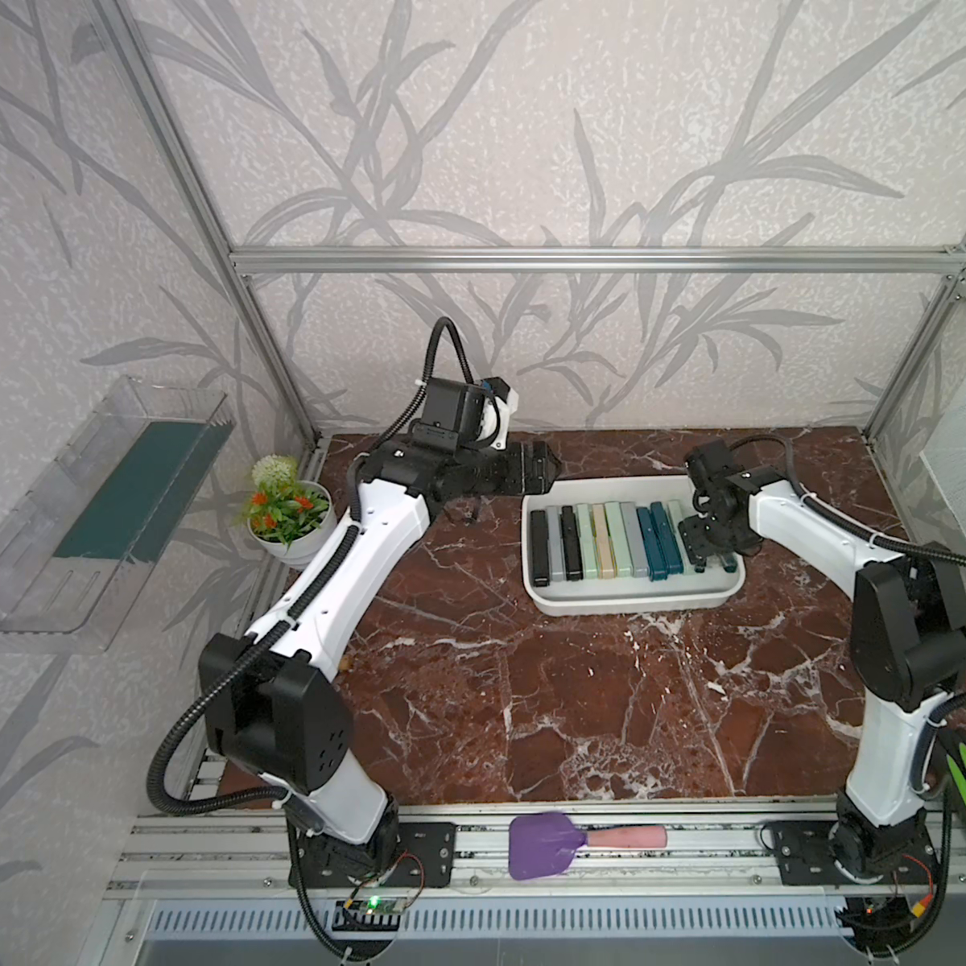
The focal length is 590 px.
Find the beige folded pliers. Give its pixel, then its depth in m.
(606, 565), 0.991 m
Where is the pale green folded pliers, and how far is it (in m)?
(614, 513), 1.060 m
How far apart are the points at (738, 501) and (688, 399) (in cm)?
54.9
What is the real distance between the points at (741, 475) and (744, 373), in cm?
52.0
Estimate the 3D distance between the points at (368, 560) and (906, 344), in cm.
105.8
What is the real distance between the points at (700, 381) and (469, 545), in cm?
55.6
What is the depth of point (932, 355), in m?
1.085
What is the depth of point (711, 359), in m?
1.148
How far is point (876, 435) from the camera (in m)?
1.249
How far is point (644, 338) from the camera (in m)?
1.107
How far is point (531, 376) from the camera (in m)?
1.167
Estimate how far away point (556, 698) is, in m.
0.884
